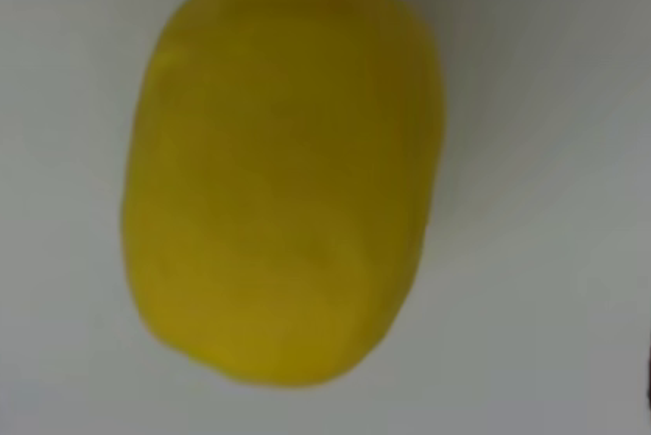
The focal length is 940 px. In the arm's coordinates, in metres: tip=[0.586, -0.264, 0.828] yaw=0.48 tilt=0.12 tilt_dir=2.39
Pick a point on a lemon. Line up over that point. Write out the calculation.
Lemon: pixel (290, 122)
Spot straight below the gripper: (321, 188)
Error right in the picture ~ -0.006 m
Error up in the picture ~ 0.011 m
Picture right, in the arm's axes = (cos(yaw), sin(yaw)) = (cos(0.48), sin(0.48)) = (0.887, 0.462)
Picture up, in the arm's axes = (-sin(yaw), cos(yaw)) = (-0.462, 0.887)
Move = error right * picture right + error up * picture up = -0.006 * (0.887, 0.462) + 0.011 * (-0.462, 0.887) = (-0.010, 0.007) m
Target = tip + move = (0.586, -0.264) + (-0.010, 0.007) = (0.576, -0.257) m
Distance to move = sqrt((-0.010)**2 + 0.007**2) = 0.012 m
Already lined up (within 0.02 m)? 0.012 < 0.02, so yes
